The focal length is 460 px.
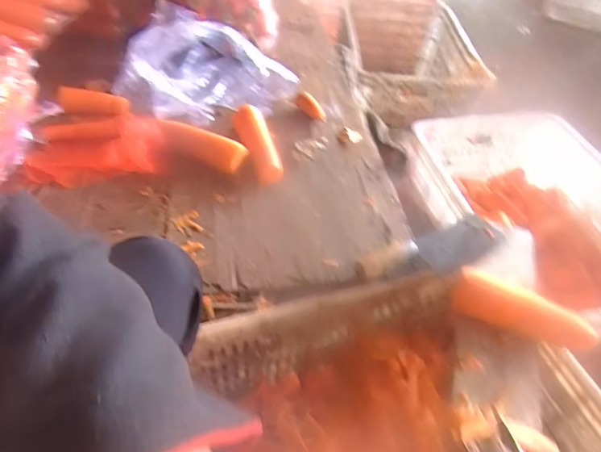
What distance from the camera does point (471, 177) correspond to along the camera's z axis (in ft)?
3.632

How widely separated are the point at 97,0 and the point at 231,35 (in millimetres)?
300

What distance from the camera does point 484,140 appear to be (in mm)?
1029

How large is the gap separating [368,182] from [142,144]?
0.394 metres

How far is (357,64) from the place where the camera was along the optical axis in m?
1.200

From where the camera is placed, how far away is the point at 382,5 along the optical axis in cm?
152.2

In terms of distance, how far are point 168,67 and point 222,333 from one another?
636 mm

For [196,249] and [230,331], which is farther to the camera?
[196,249]

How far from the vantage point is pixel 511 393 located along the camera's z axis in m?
0.528

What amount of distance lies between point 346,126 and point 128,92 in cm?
43.4

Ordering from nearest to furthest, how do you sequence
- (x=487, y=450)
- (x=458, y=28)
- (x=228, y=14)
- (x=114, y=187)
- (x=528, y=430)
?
(x=487, y=450) < (x=528, y=430) < (x=114, y=187) < (x=228, y=14) < (x=458, y=28)

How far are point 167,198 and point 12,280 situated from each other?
53.9cm

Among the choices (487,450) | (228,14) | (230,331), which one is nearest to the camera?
(487,450)

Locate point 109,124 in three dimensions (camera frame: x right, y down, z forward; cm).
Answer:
(-34.4, -18.2, 82.1)

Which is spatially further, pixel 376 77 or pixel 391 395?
pixel 376 77

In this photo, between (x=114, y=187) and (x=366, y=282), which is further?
(x=114, y=187)

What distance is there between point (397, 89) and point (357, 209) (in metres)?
0.560

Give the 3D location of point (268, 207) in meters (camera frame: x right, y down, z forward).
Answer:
(-0.053, -0.031, 0.756)

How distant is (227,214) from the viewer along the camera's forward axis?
0.736 meters

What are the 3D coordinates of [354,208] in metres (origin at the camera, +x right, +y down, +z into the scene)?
(0.091, -0.029, 0.775)

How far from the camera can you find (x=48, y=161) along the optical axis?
2.448 ft

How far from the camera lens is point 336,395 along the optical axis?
2.273 feet

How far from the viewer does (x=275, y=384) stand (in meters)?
0.712
